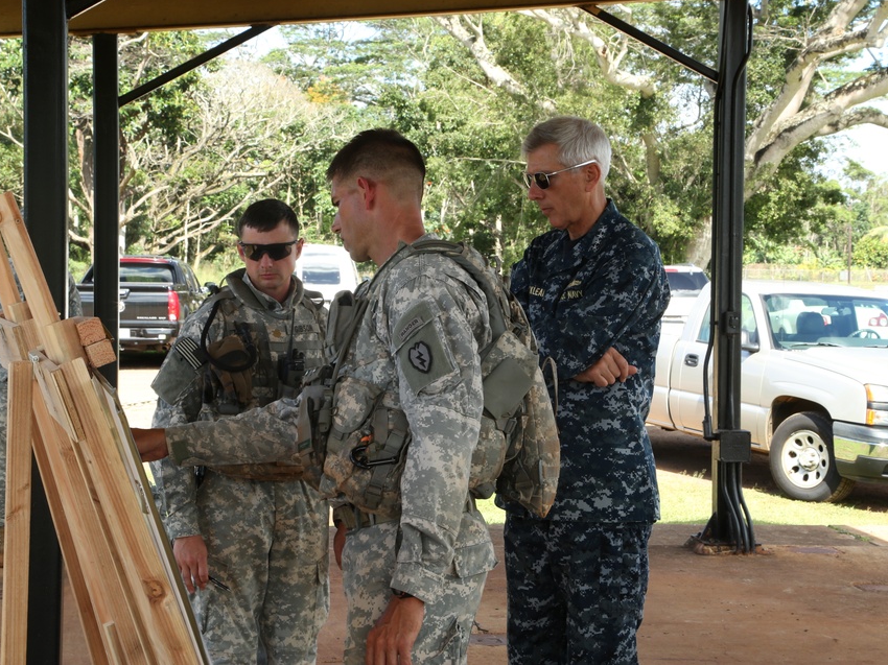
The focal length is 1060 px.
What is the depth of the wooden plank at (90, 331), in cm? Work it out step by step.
Edges: (76, 317), (86, 346)
Physical span ≈ 6.1 cm
Span in the image = √((86 - 76)² + (346 - 317)²) = 31 px
Distance = focal length · physical span / span in the image = 1060 · 6.1 / 31 = 208.6 cm
